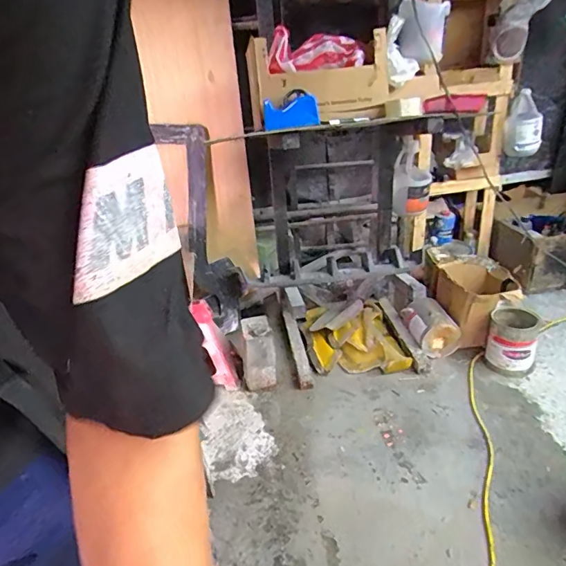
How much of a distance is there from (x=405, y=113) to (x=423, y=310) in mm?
830

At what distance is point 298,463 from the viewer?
4.653ft

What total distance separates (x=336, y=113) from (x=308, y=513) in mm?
1207

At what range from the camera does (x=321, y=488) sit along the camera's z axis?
132.7 cm

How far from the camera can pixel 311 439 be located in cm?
149.9

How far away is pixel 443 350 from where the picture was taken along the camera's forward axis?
5.988 feet

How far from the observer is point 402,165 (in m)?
2.07

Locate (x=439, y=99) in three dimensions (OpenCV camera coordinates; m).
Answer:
(0.566, -0.667, 1.643)

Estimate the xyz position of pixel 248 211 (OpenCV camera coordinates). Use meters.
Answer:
(-0.168, -0.344, 2.175)

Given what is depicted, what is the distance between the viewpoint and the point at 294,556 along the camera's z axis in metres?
1.15

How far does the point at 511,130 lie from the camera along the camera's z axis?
8.318ft

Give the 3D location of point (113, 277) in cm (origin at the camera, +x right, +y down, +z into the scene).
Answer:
(-8.0, -0.2, 21.3)

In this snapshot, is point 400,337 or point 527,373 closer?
point 527,373

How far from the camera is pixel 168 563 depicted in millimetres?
229

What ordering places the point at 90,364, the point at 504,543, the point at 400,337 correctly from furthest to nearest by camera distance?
the point at 400,337 → the point at 504,543 → the point at 90,364

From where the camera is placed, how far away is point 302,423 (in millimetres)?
1578

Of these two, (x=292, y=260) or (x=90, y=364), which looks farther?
(x=292, y=260)

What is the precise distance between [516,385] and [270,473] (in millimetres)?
978

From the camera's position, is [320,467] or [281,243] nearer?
[320,467]

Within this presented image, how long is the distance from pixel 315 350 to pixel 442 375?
0.51 metres

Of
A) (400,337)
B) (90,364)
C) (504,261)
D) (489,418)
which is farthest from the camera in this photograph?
(504,261)

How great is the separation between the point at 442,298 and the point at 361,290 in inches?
16.04

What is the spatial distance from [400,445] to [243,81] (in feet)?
5.03
